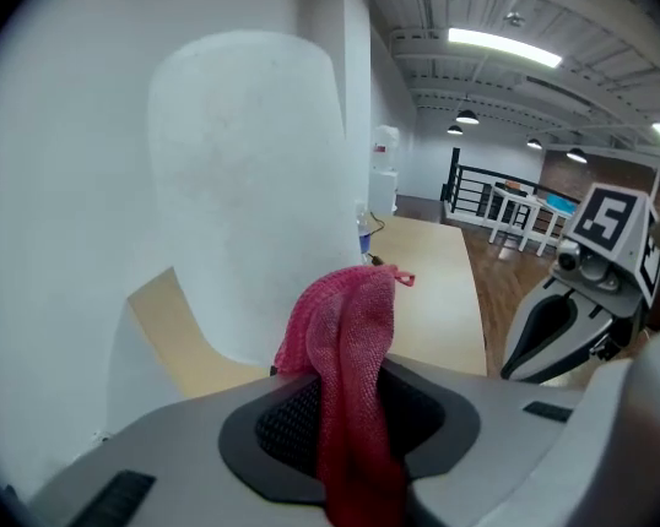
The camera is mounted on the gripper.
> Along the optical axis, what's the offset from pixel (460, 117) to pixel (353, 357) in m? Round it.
-2.72 m
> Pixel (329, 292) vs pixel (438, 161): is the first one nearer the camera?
yes
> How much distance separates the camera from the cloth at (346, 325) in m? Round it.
0.10 m
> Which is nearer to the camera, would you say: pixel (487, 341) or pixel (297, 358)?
pixel (297, 358)
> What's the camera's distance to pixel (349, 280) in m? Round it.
0.10 m
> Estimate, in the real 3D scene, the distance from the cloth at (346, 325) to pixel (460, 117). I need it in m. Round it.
5.03 m
